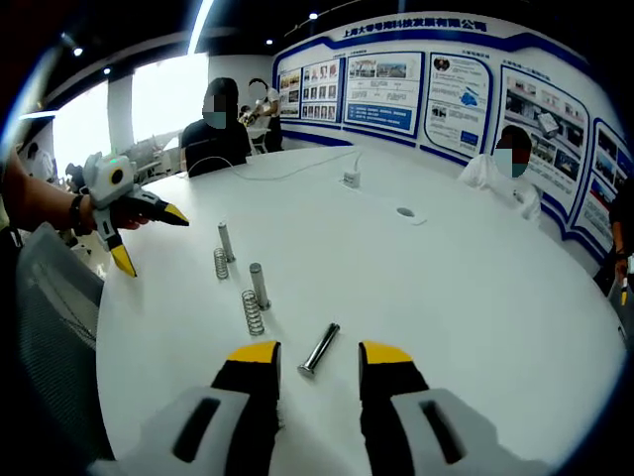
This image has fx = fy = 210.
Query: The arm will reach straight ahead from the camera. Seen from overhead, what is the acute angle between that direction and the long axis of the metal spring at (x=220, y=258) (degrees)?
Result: about 24 degrees
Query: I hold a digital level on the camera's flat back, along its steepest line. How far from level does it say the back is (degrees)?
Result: about 56 degrees
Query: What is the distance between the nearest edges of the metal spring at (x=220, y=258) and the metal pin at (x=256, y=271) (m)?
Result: about 0.067 m
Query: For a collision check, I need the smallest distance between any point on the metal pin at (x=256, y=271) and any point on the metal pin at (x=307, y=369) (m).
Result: about 0.068 m
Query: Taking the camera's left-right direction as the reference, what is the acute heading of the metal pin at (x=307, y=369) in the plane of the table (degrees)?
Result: about 56 degrees
